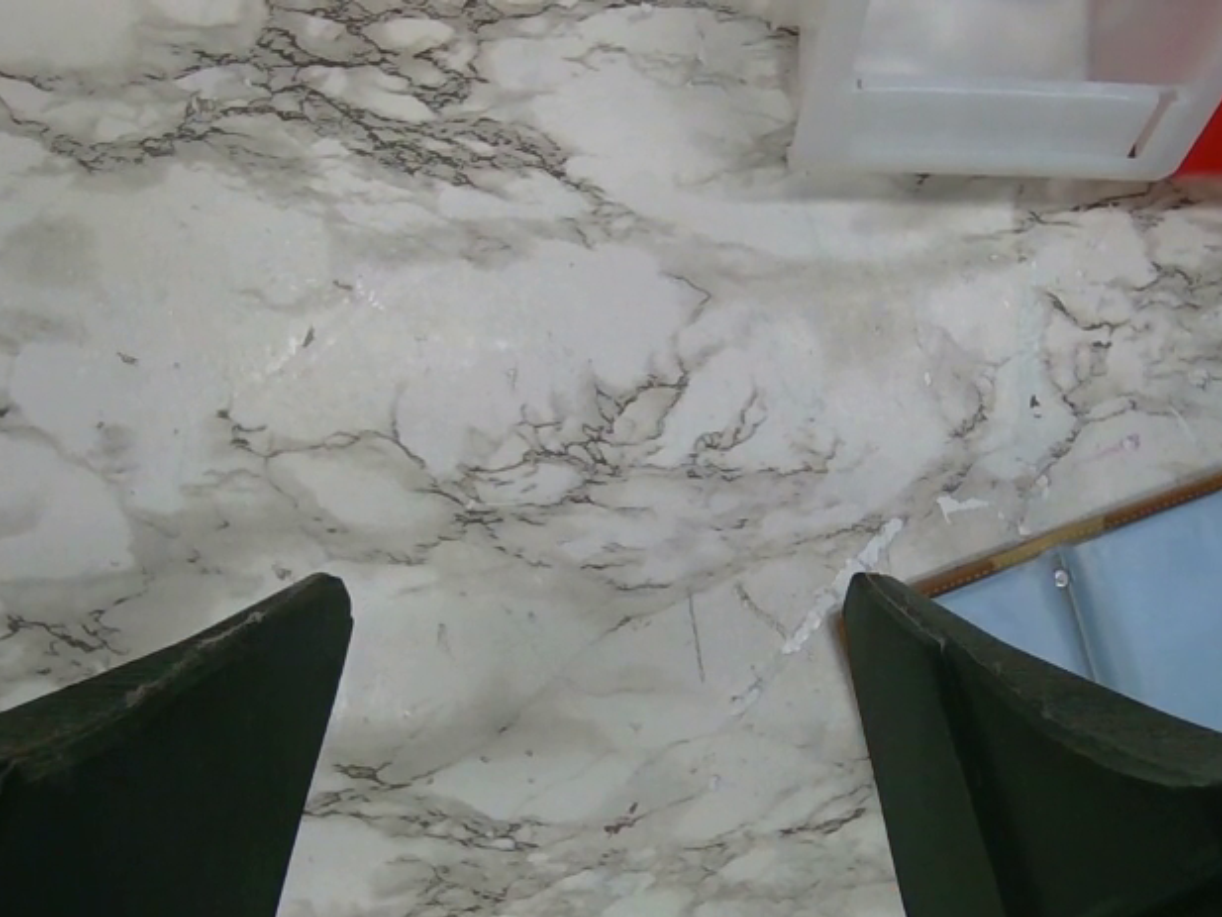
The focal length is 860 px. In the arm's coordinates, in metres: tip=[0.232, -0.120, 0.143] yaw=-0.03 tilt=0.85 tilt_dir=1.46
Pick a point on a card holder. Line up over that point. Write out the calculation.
Card holder: pixel (1155, 595)
Going straight down, the gripper lands at: (579, 534)
Gap right in the image ≈ 0.198 m
Gap up in the image ≈ -0.024 m
Image right, in the arm's axes = (cos(yaw), sin(yaw)) = (cos(-0.03), sin(-0.03)) = (1.000, -0.030)
Image up, in the arm's axes = (-sin(yaw), cos(yaw)) = (0.030, 1.000)
Move = gap right × image right + gap up × image up = 0.198 × (1.000, -0.030) + (-0.024) × (0.030, 1.000) = (0.197, -0.030) m
Goal = tip + move = (0.232, -0.120) + (0.197, -0.030) = (0.429, -0.150) m
Distance to move = √(0.197² + (-0.030)²) = 0.199 m
Lined up to begin with (within 0.02 m)? 0.199 ≥ 0.02, so no
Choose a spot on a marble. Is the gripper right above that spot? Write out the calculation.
Marble: pixel (369, 292)
Going straight down, the gripper lands at: (579, 534)
Gap right in the image ≈ -0.066 m
Gap up in the image ≈ 0.077 m
Image right, in the arm's axes = (cos(yaw), sin(yaw)) = (cos(-0.03), sin(-0.03)) = (1.000, -0.030)
Image up, in the arm's axes = (-sin(yaw), cos(yaw)) = (0.030, 1.000)
Move = gap right × image right + gap up × image up = -0.066 × (1.000, -0.030) + 0.077 × (0.030, 1.000) = (-0.064, 0.079) m
Goal = tip + move = (0.232, -0.120) + (-0.064, 0.079) = (0.168, -0.041) m
Distance to move = √((-0.064)² + 0.079²) = 0.102 m
Lined up (within 0.02 m)? 0.102 ≥ 0.02, so no
